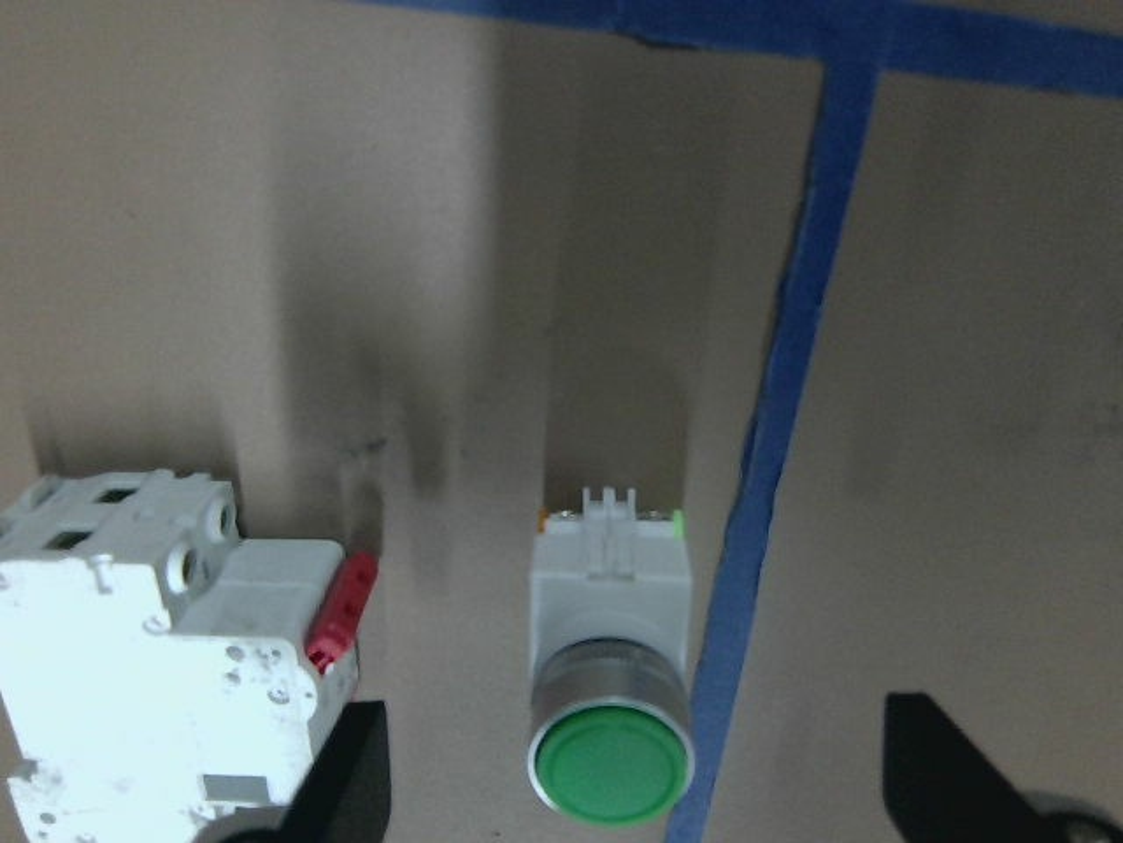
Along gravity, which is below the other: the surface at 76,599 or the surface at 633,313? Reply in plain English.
It's the surface at 633,313.

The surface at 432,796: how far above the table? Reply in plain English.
Its height is 0 millimetres.

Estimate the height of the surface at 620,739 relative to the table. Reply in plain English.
Its height is 62 millimetres.

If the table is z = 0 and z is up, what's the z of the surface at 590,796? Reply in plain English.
Its height is 62 millimetres.

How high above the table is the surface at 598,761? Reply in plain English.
It's 62 millimetres up.

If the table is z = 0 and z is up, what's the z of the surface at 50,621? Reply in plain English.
Its height is 36 millimetres.

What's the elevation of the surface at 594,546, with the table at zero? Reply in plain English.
It's 23 millimetres up.

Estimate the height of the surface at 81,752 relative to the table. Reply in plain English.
It's 36 millimetres up.

